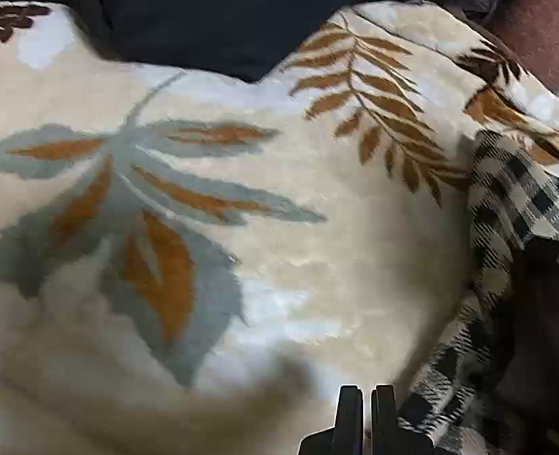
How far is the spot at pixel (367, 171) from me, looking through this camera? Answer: 22.2 cm.
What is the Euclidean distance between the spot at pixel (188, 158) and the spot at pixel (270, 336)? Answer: It's about 9.1 cm.
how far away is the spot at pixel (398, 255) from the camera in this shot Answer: 20.2 cm or so.
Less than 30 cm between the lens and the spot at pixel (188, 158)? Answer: Yep.
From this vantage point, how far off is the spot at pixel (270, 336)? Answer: About 15.6 cm from the camera.
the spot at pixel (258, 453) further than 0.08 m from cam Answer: Yep.
